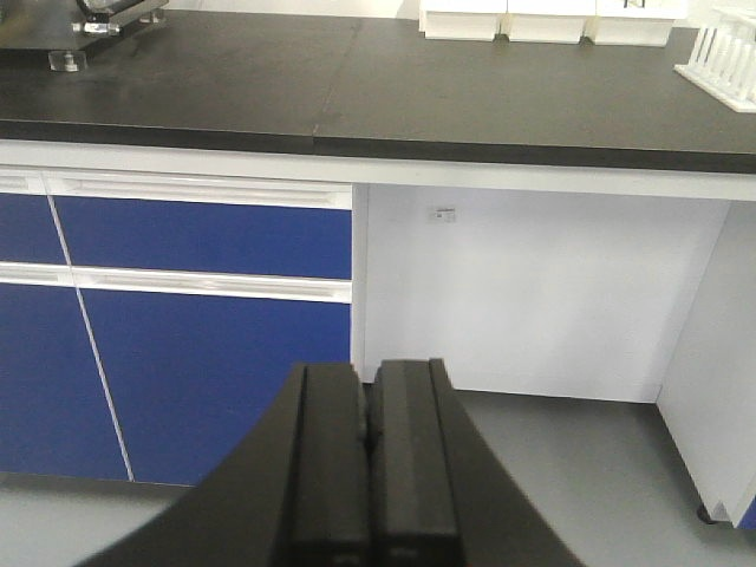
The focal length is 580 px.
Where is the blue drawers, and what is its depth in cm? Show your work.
Position in the image: (201, 238)
Edge pixels: (64, 231), (350, 245)
Size in pixels = sqrt((350 - 64)**2 + (245 - 231)**2) = 286 px
True size ~ 38.5 cm
Distance from the camera = focal length * true size / size in pixels = 580 * 38.5 / 286 = 78.1 cm
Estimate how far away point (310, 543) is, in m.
0.073
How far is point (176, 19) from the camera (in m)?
1.189
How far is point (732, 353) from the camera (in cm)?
97.4
